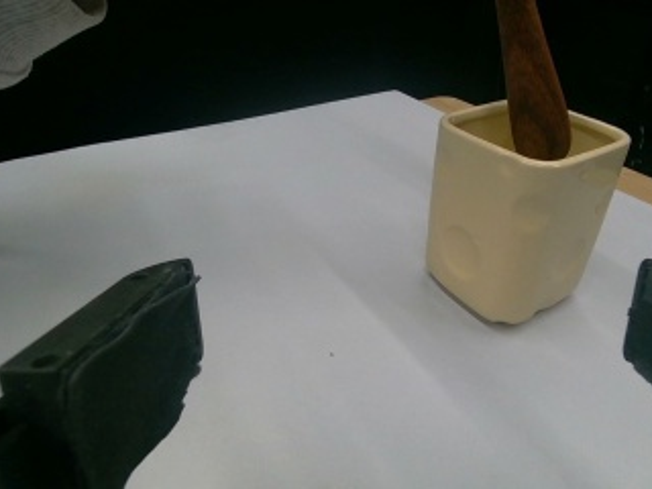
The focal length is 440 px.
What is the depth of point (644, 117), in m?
1.693
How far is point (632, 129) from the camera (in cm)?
166.6
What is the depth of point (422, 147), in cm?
48.9
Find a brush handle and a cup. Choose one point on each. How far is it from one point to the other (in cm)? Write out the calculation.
Brush handle: at (534, 96), depth ≈ 23.0 cm
Cup: at (516, 208), depth ≈ 21.8 cm
Difference in the image plane ≈ 6.1 cm
Depth difference = 23.0 - 21.8 = 1.2 cm
Distance = √(difference in the image plane² + depth difference²) = √(6.1² + 1.2²) = 6.2 cm
